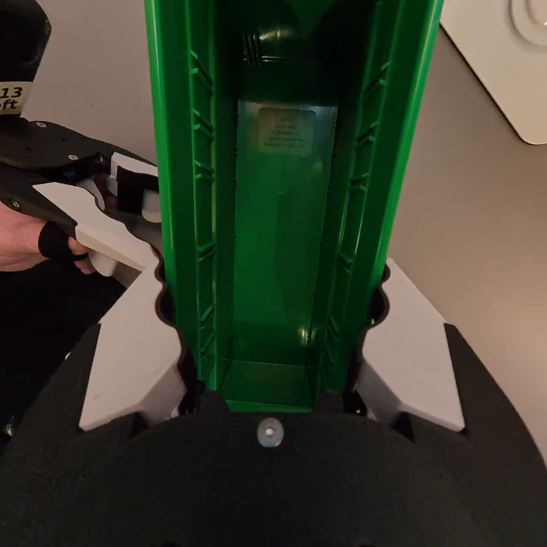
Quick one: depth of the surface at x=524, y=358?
31.9cm
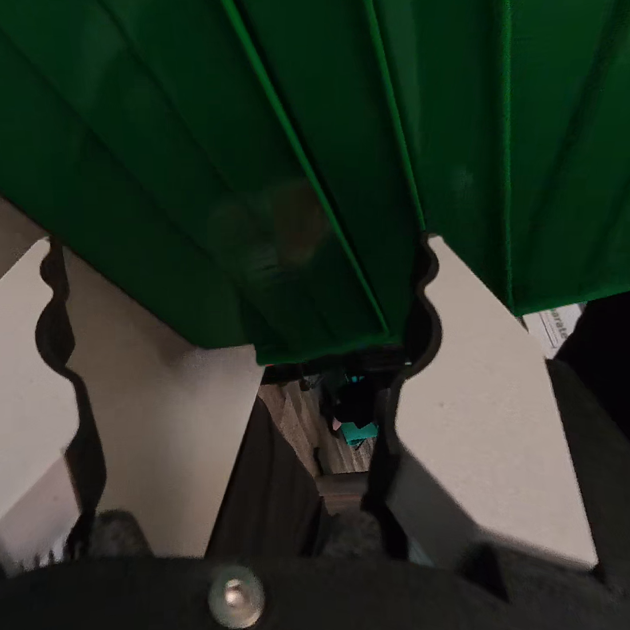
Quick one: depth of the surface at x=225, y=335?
22.7cm
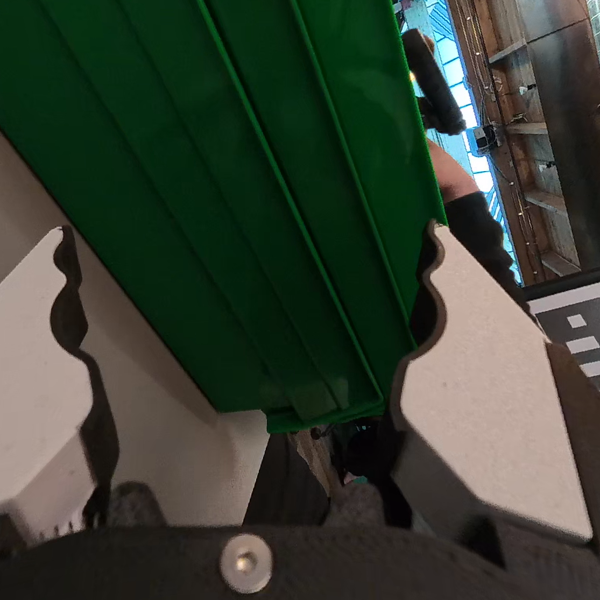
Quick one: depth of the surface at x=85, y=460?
6.8cm
